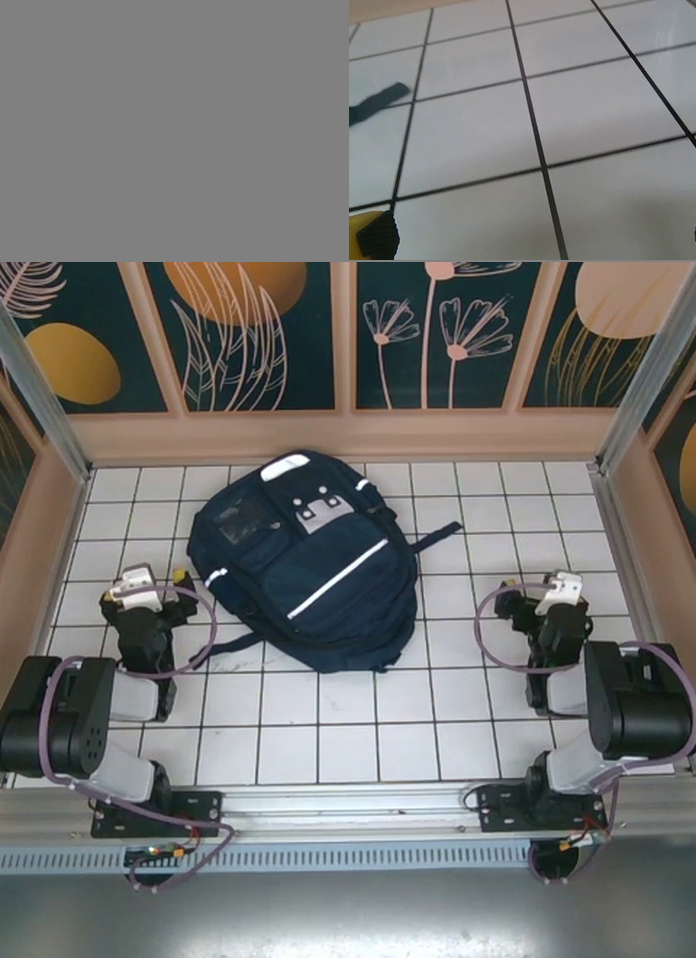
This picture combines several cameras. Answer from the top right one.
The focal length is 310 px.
I'm wondering how far the surface at x=355, y=61 is from the surface at x=519, y=249.
28.8 centimeters or so.
Find the distance between the surface at x=355, y=61 and the camera.
The camera is 34.6 centimeters from the surface at x=355, y=61.
Which of the two, the surface at x=421, y=103 or the surface at x=519, y=249, is further from the camera?
Probably the surface at x=421, y=103.
Estimate the real-world distance between the surface at x=537, y=42 and the surface at x=381, y=182.
It's about 19.2 centimeters.
Give me the range from the camera to the surface at x=381, y=182.
Depth: 22.1 centimeters.
Is it the surface at x=537, y=42 or the surface at x=544, y=122 that's closer to the camera?
The surface at x=544, y=122, by the look of it.
Depth reading at the surface at x=612, y=96?
24.2 centimeters or so.
Give me the direct distance from the surface at x=421, y=103 to the surface at x=612, y=96.
Roughly 16.3 centimeters in a straight line.
